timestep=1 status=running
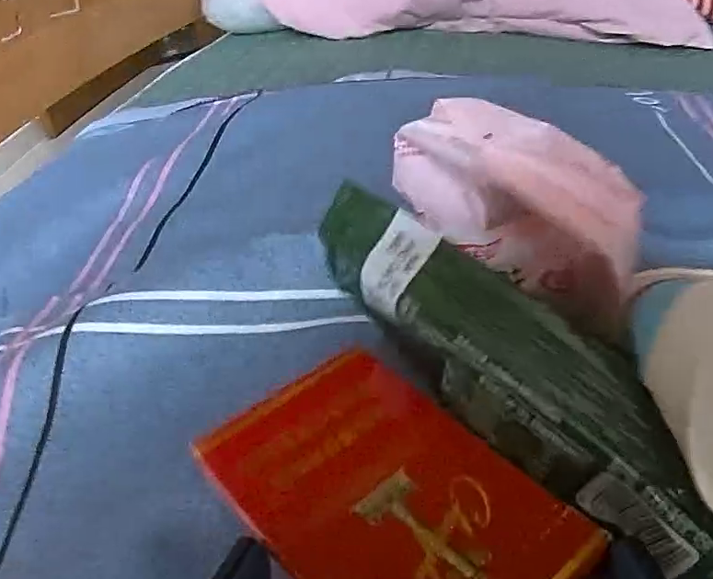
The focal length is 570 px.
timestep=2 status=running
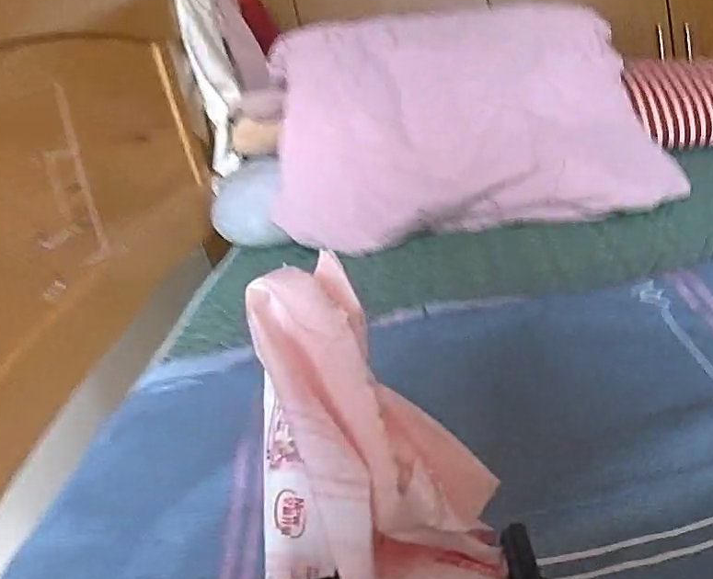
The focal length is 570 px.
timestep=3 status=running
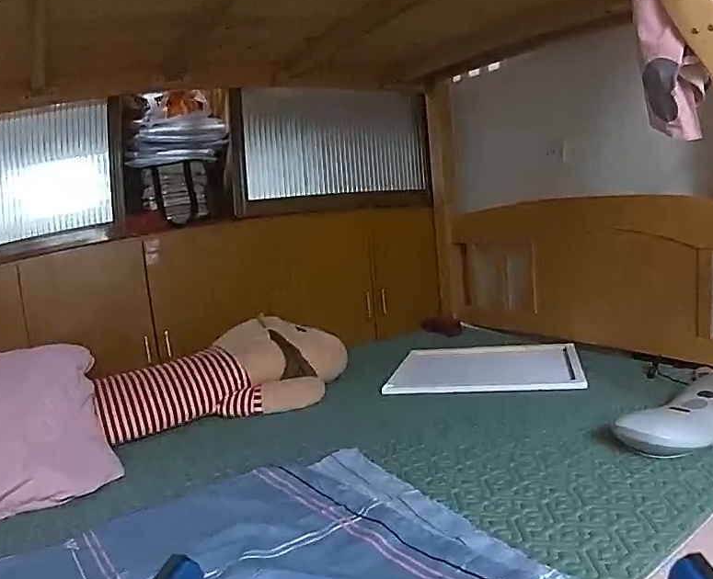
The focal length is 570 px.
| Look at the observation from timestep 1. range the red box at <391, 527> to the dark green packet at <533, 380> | 4cm. |
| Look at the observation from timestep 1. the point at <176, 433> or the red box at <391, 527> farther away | The point at <176, 433>. |
